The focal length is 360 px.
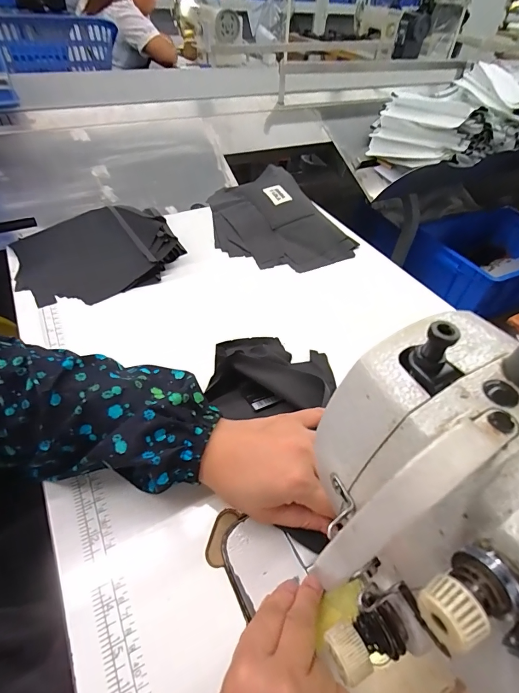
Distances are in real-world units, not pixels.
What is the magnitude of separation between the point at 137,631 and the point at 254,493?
11.9cm

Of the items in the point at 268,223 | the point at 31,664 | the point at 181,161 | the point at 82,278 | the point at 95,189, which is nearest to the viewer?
the point at 31,664

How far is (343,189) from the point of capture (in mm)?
1653

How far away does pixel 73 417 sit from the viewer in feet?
0.925

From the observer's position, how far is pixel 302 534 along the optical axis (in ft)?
0.955

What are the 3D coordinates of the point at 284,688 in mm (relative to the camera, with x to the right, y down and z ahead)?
(12, 169, 176)

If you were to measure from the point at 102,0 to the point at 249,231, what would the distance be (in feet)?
5.851

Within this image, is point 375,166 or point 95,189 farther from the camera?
point 375,166

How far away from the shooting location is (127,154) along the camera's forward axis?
2.586 feet

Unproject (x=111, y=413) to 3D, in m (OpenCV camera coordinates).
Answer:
(-0.120, 0.054, 0.289)

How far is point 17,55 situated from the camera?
3.471ft

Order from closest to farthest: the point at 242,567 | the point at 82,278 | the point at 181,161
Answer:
the point at 242,567
the point at 82,278
the point at 181,161

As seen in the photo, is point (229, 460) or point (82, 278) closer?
point (229, 460)

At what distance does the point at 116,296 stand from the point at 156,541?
319mm

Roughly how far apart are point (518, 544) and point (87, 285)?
0.516m

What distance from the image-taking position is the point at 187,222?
0.628m

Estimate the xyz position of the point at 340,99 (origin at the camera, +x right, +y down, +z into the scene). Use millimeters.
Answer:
(252, -767, 1105)

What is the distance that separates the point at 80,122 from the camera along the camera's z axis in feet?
2.552

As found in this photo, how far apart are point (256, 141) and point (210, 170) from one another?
21.8 centimetres

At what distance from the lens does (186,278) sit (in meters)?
0.530

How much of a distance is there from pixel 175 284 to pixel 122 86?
93.2 centimetres

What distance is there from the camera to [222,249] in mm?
570

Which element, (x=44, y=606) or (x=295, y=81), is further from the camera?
(x=295, y=81)
